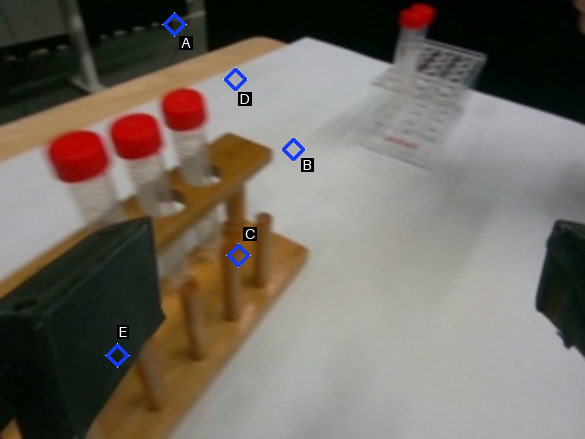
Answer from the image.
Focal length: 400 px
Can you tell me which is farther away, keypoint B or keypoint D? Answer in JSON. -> {"answer": "keypoint D"}
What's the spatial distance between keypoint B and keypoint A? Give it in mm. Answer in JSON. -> {"answer_mm": 2478}
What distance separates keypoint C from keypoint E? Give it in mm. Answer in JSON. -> {"answer_mm": 126}
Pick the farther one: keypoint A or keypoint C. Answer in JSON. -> {"answer": "keypoint A"}
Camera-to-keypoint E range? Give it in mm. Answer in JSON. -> {"answer_mm": 74}
